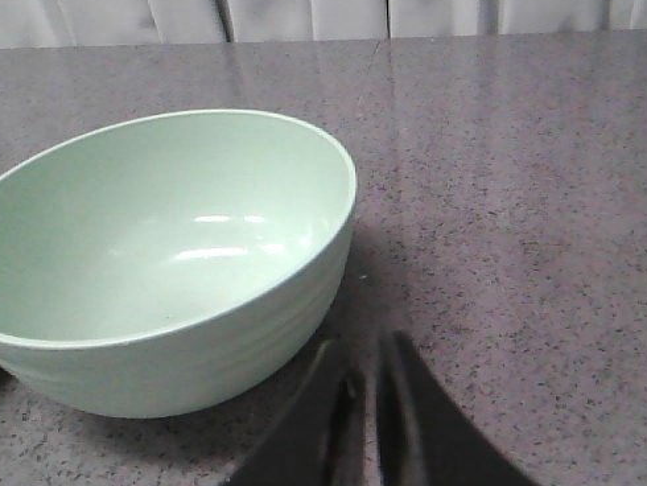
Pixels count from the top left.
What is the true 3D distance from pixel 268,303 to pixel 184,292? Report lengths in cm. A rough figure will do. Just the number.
15

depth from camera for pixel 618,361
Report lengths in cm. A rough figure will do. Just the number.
33

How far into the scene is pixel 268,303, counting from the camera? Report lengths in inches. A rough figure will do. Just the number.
10

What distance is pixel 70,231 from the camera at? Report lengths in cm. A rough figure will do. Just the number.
38

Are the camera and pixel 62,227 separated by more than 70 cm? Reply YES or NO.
NO

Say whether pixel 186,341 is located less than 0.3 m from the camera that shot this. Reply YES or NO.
YES

